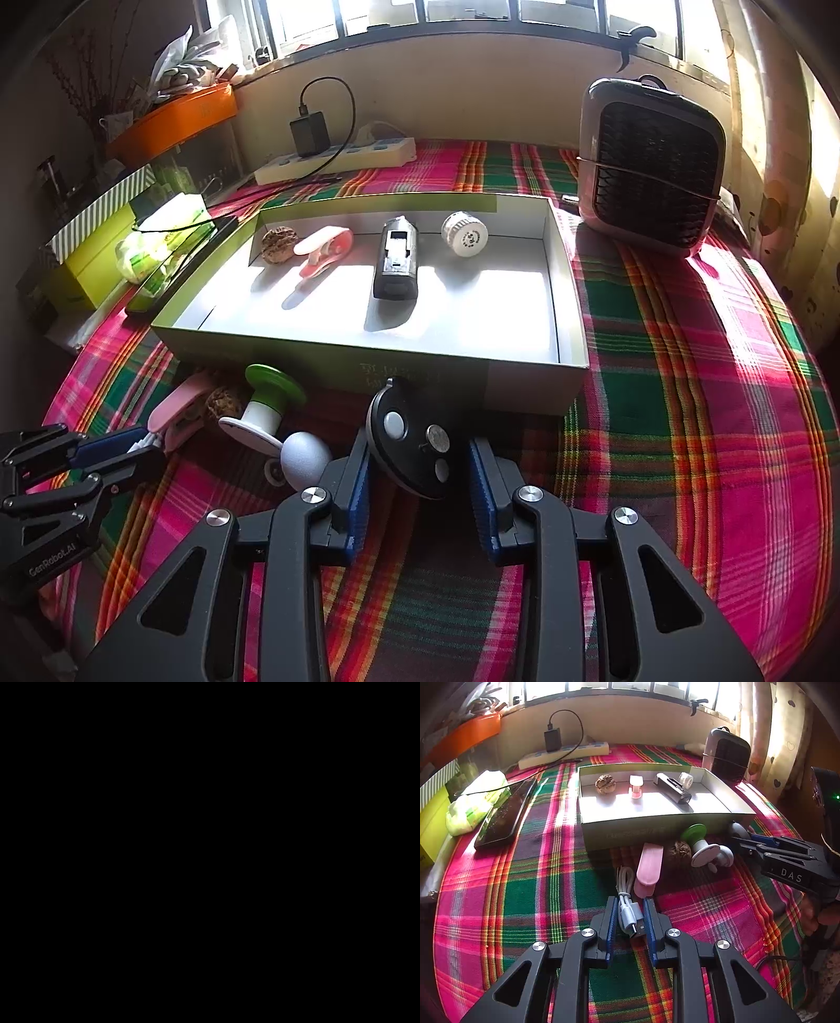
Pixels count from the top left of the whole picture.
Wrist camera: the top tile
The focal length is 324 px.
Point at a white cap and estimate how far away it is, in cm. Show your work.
Location: (465, 234)
Edge pixels: (448, 216), (481, 250)
Span in the image = sqrt((481 - 448)^2 + (250 - 216)^2) = 47 px
Actual span: about 3.1 cm
Depth = focal length * actual span / span in the image = 324 * 3.1 / 47 = 21.4 cm
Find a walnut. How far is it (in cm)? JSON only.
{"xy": [278, 243], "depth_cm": 21.9}
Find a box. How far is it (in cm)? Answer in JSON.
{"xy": [462, 376], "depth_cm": 12.1}
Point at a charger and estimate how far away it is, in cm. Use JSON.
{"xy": [308, 134], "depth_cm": 37.5}
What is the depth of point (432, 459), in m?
0.10
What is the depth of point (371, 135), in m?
0.40
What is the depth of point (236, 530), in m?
0.06
